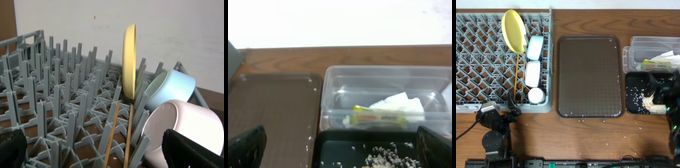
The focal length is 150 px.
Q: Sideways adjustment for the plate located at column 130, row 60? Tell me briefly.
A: Should be 2.9 inches right.
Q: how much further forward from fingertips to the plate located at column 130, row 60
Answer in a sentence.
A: The plate located at column 130, row 60 is 8.5 inches ahead.
